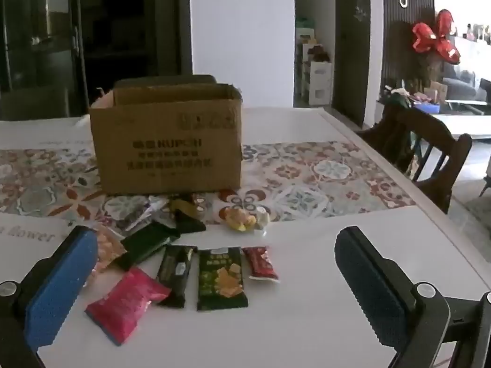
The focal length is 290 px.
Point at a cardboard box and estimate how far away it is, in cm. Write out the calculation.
Pixel: (161, 138)
Edges: (93, 142), (241, 135)
Apparent size = √((241 − 93)² + (142 − 135)²) = 148 px
Physical size ≈ 22.4 cm
Depth = focal length × physical size / apparent size = 290 × 22.4 / 148 = 43.9 cm
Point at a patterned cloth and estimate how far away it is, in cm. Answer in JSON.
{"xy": [304, 179], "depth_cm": 49.0}
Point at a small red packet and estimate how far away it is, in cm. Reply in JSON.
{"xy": [119, 310], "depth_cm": 22.7}
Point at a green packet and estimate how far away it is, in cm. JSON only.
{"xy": [221, 276], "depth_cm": 28.2}
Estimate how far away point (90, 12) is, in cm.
160.3
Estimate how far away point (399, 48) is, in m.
2.25
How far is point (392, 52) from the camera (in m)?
2.28
